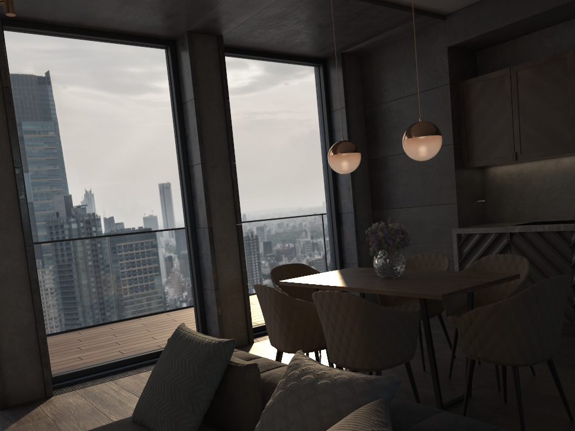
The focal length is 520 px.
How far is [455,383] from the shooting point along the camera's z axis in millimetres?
3513

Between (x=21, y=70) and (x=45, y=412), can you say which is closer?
(x=45, y=412)

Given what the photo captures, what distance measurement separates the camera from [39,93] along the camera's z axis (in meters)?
4.43

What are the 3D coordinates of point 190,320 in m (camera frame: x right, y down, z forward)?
(-0.96, 1.04, 5.11)

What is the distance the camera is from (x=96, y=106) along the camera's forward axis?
185 inches

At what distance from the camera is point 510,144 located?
5028 millimetres

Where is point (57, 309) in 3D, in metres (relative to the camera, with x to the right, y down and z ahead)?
(-1.96, 0.80, 4.39)

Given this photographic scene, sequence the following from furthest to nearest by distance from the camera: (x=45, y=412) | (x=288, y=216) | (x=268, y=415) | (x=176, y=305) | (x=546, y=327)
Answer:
(x=288, y=216)
(x=176, y=305)
(x=45, y=412)
(x=546, y=327)
(x=268, y=415)

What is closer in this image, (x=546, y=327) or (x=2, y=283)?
(x=546, y=327)

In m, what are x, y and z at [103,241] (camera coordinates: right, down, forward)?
(-1.64, 0.24, 4.66)

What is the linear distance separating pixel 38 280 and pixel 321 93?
3713mm

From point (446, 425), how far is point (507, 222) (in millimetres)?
4384

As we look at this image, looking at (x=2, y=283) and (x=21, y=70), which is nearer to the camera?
(x=2, y=283)

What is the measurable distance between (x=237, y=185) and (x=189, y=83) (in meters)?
1.03

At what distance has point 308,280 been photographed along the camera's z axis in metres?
3.76

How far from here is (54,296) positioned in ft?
14.4

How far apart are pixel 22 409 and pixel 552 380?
3776mm

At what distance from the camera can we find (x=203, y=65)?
16.6ft

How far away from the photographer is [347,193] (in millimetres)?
6158

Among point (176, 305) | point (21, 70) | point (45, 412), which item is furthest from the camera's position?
point (176, 305)

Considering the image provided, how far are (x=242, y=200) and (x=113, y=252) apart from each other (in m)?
1.47

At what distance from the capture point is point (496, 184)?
5.54 m

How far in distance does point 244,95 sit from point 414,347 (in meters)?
3.60
